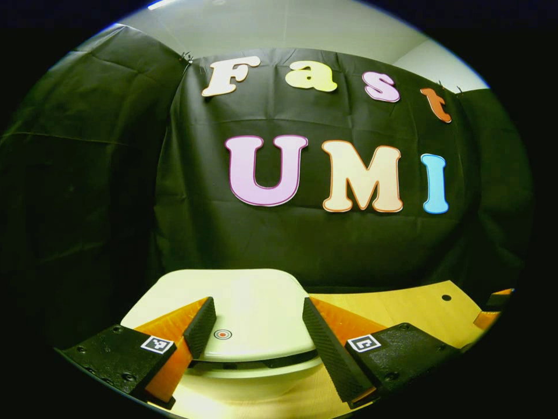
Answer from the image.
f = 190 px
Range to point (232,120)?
66.1cm
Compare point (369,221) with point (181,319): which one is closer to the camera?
Point (181,319)
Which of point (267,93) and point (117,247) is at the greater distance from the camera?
Point (267,93)
